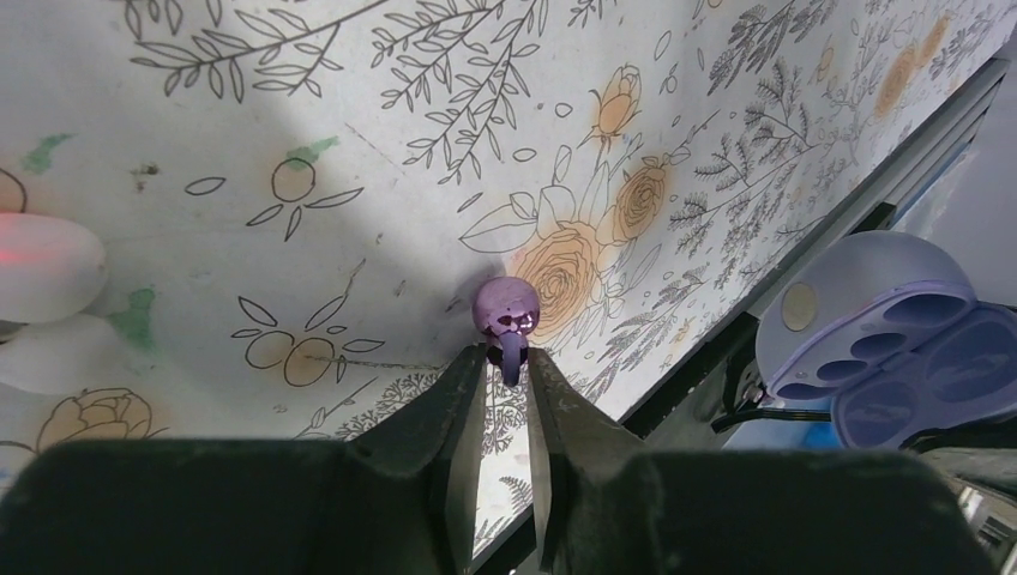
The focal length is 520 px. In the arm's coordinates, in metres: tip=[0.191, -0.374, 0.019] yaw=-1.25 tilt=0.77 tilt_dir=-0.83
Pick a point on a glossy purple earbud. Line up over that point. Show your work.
Glossy purple earbud: pixel (506, 304)
Going straight down, the gripper lands at: (503, 357)
Error right in the image ≈ -0.001 m
Error up in the image ≈ 0.020 m
Image right, in the arm's axes = (cos(yaw), sin(yaw)) = (cos(-1.25), sin(-1.25)) = (0.315, -0.949)
Image up, in the arm's axes = (-sin(yaw), cos(yaw)) = (0.949, 0.315)
Move = error right × image right + error up × image up = -0.001 × (0.315, -0.949) + 0.020 × (0.949, 0.315) = (0.019, 0.007) m
New position = tip + move = (0.191, -0.374) + (0.019, 0.007) = (0.210, -0.367) m
Length of the move = √(0.019² + 0.007²) = 0.02025 m
Already lined up (within 0.02 m)? 0.02025 ≥ 0.02, so no
